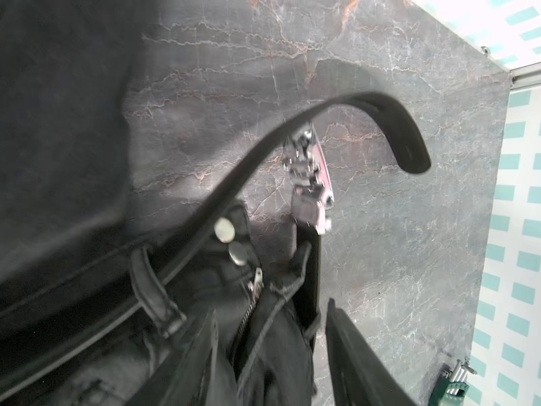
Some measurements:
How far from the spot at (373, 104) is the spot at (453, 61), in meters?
about 0.198 m

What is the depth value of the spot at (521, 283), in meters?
about 0.453 m

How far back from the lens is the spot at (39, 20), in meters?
about 0.120 m

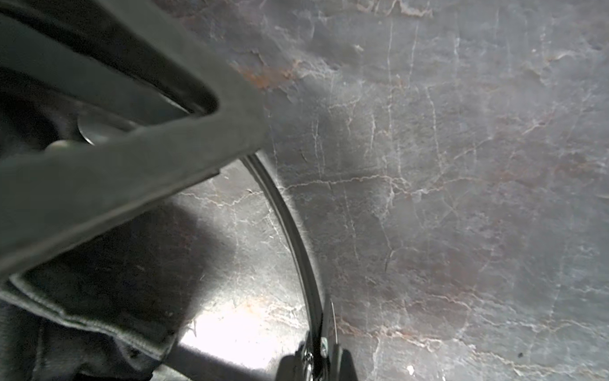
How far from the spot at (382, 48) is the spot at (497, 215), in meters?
about 0.082 m

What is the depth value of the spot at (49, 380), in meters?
about 0.115 m

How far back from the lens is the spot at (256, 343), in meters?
about 0.137 m

